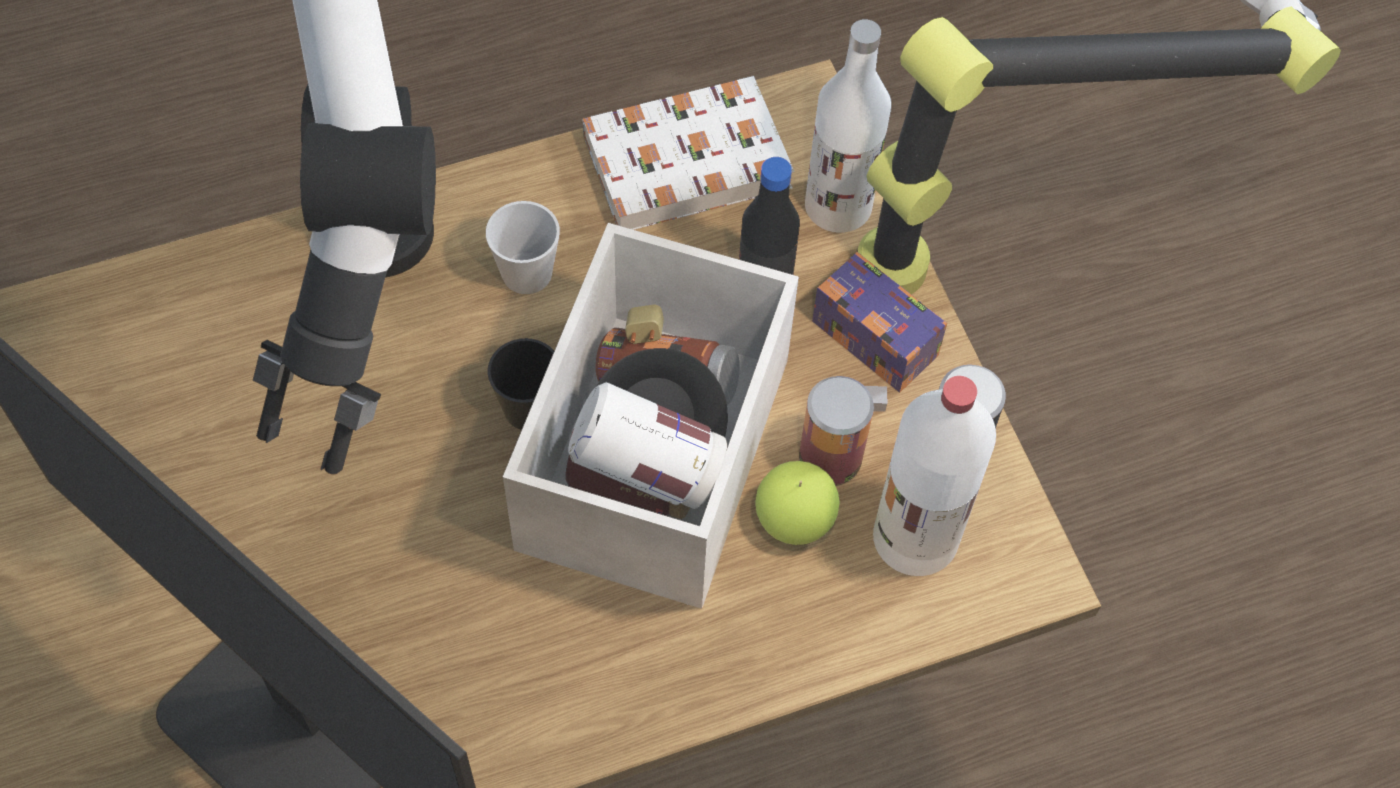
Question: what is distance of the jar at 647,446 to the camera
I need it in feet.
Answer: 5.8

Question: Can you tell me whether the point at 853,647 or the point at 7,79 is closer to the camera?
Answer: point at 853,647

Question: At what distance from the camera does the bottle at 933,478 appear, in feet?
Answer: 5.7

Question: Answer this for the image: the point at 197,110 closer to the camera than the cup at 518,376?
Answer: no

